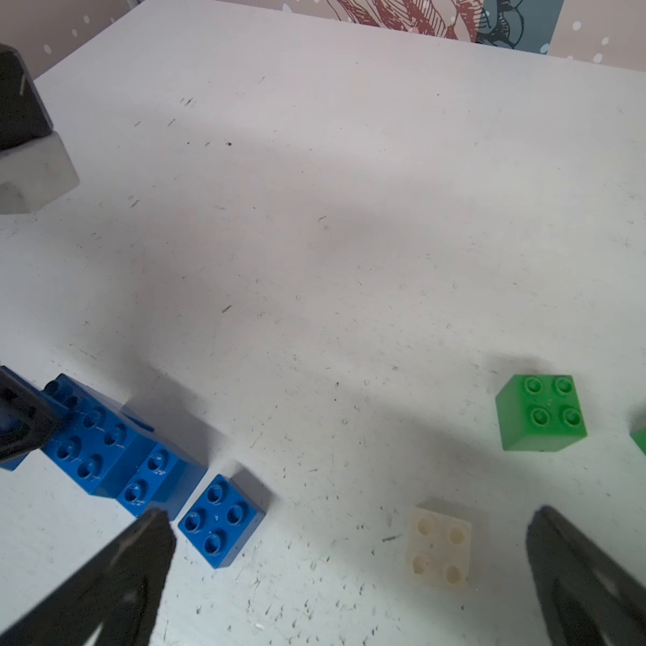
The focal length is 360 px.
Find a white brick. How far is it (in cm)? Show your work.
Position in the image: (440, 554)
Edges: (406, 544), (471, 550)
Size in the image = √((471 − 406)² + (550 − 544)²) = 65 px
Actual size ≈ 3.2 cm
Distance = focal length × actual size / size in the image = 360 × 3.2 / 65 = 17.7 cm
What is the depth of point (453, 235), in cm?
30.4
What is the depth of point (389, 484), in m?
0.218
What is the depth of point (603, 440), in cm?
22.1
